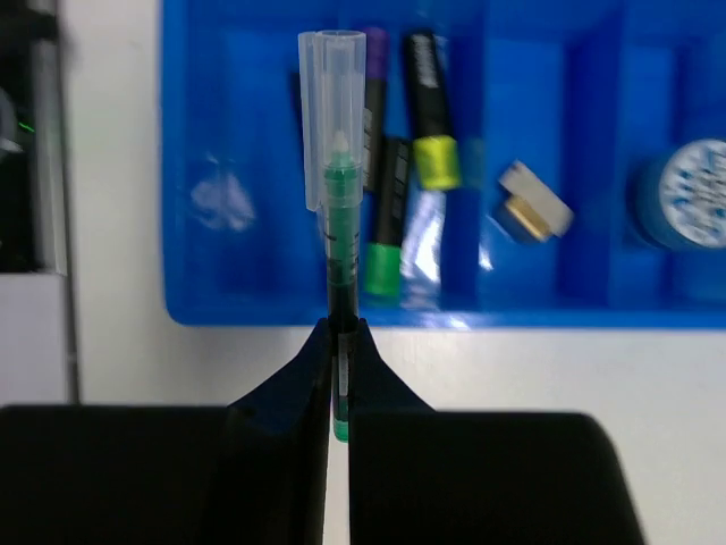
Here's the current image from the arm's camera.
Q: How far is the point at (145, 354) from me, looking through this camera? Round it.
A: about 0.32 m
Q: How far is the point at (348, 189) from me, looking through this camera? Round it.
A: about 0.11 m
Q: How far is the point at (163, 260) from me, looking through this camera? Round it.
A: about 0.23 m
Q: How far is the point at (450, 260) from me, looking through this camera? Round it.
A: about 0.31 m
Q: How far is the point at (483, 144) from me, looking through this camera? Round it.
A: about 0.26 m
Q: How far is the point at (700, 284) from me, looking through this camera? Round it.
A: about 0.30 m
